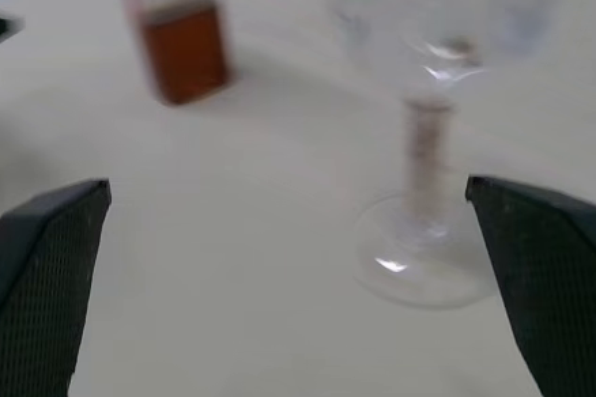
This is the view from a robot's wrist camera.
the drink seen at <181, 34> real width: 2.0 inches.
